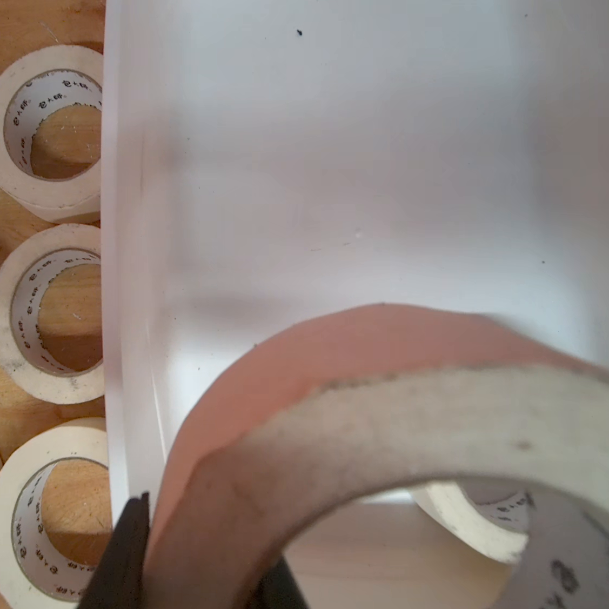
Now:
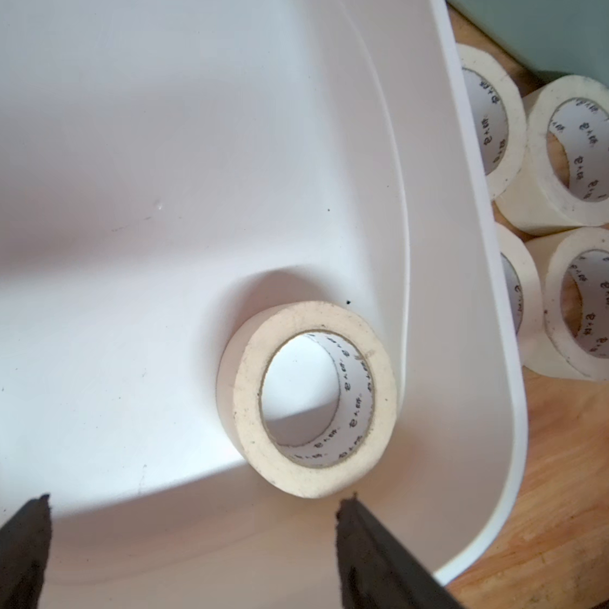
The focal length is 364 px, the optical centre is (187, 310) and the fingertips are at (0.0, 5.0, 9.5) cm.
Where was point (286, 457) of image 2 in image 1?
[473, 507]
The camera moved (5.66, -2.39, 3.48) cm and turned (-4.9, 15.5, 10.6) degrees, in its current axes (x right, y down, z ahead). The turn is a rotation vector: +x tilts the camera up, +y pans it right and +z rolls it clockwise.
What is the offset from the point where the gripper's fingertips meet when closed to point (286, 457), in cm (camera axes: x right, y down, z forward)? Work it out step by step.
In image 1: (473, 507)
Lens distortion: small
With the camera's turn undone = (473, 507) rotated by (4.9, -15.5, -10.6) degrees = (355, 405)
Parallax in x = 355 - 286 = 69 px
Pixels from centre = 355 - 187 = 168 px
Depth = (focal length * move right - pixels from centre * move ahead) / parallax = (364 * 5.66 - 168 * 3.48) / 69 = (2060.24 - 584.64) / 69 = 1475.6 / 69 = 21.4 cm
Right of the camera ≈ 5.8 cm
Down from the camera ≈ 8.1 cm
From the fingertips = (right, down, depth) - fingertips = (5.8, 8.1, 21.4) - (0.0, 5.0, 9.5) = (5.8, 3.1, 11.9) cm
Would closing now pinch that exact spot? no
